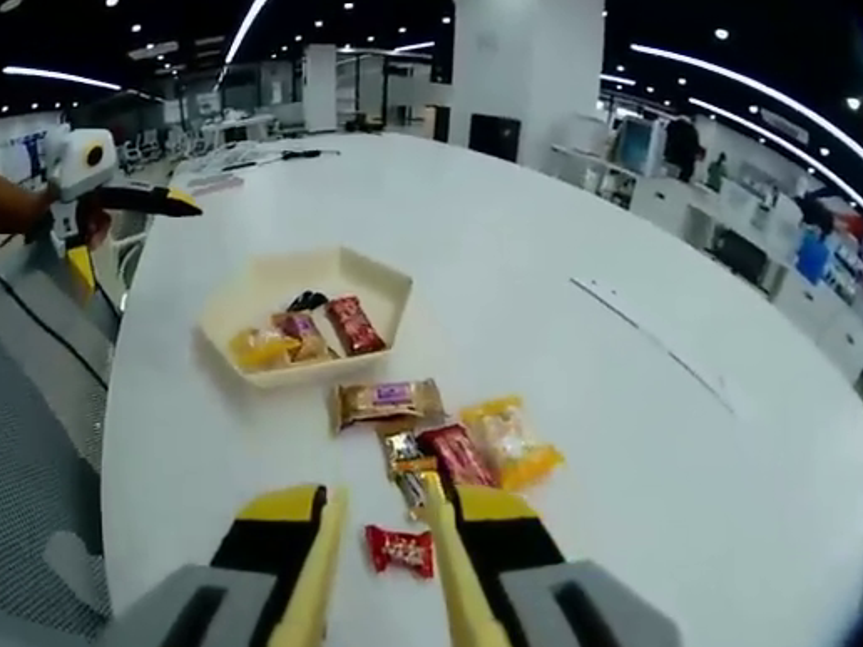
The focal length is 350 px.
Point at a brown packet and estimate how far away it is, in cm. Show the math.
Location: (417, 398)
Endpoints: (332, 409), (438, 393)
Size in the image = sqrt((438 - 332)^2 + (409 - 393)^2) = 107 px
True size ≈ 8.0 cm
Distance = focal length * true size / size in the image = 350 * 8.0 / 107 = 26.2 cm
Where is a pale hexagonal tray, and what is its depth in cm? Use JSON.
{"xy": [271, 281], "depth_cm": 39.6}
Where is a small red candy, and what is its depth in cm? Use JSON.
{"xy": [408, 550], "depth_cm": 16.8}
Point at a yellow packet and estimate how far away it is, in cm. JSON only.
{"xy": [520, 458], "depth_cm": 21.4}
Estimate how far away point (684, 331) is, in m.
0.361
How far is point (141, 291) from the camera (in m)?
0.397
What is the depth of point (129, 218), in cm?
117.6
